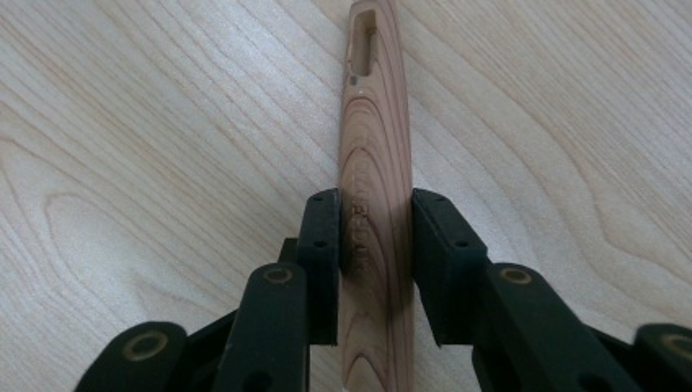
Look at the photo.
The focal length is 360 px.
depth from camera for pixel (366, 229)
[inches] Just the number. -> 3.5
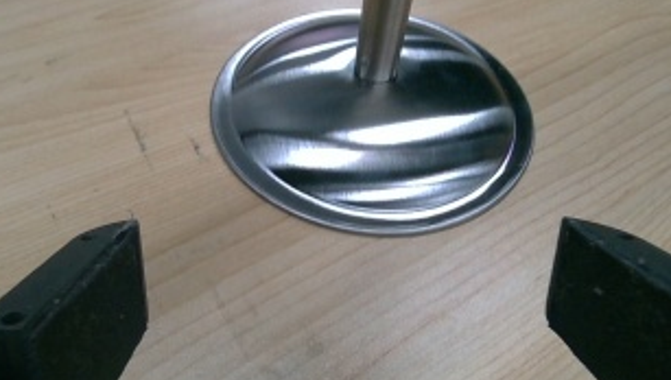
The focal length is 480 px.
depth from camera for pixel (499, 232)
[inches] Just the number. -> 7.5
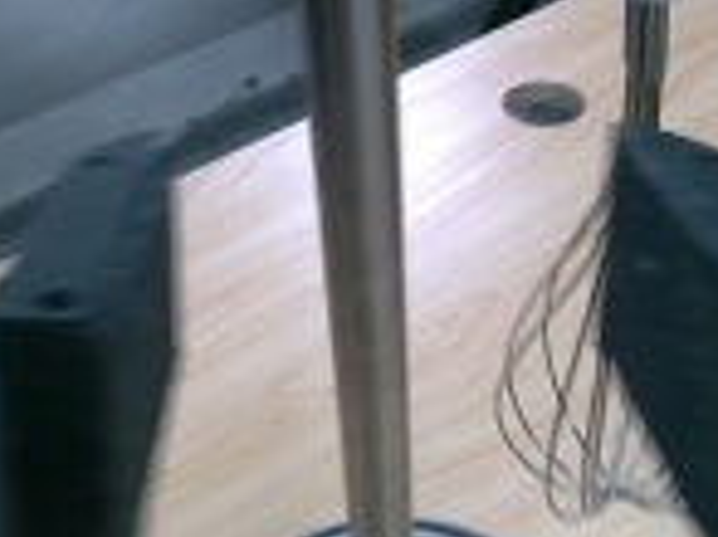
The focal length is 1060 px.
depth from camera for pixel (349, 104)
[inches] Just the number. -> 8.2
